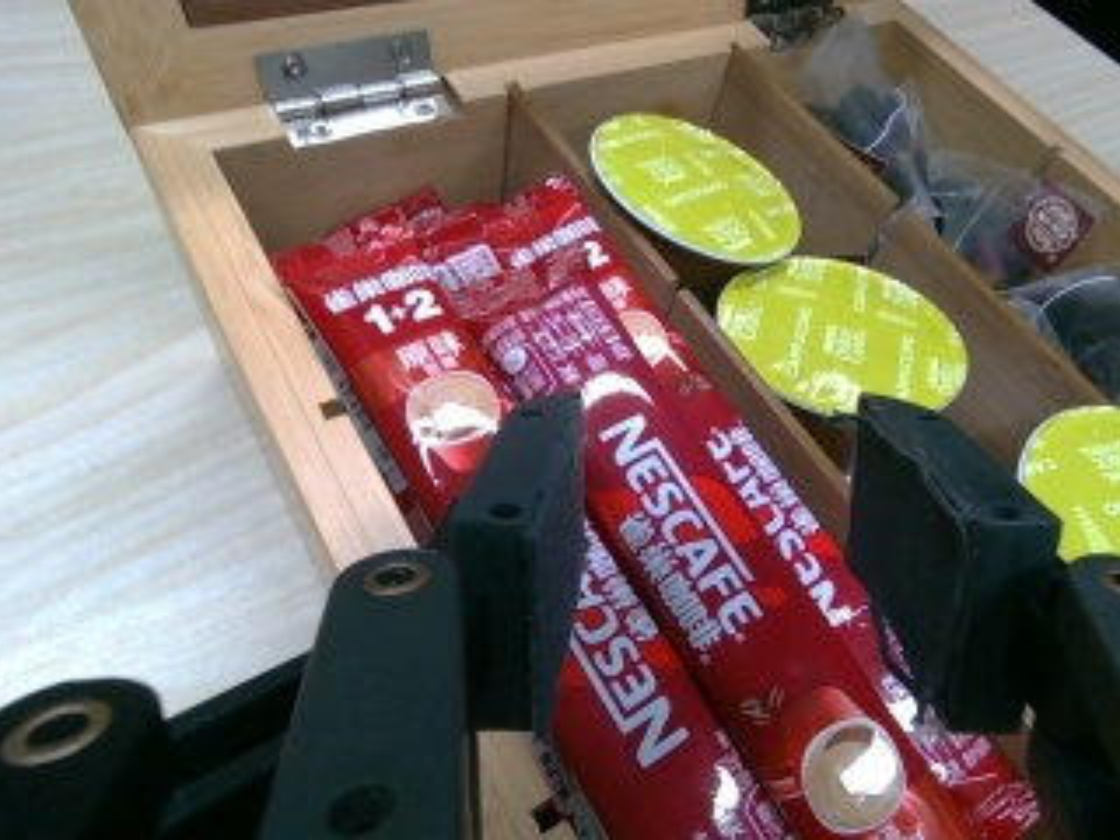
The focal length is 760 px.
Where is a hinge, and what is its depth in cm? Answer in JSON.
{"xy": [351, 89], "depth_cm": 16.9}
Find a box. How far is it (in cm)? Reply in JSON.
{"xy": [547, 64], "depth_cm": 18.8}
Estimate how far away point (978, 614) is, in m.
0.074
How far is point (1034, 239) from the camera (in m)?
0.211
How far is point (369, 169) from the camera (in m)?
0.173
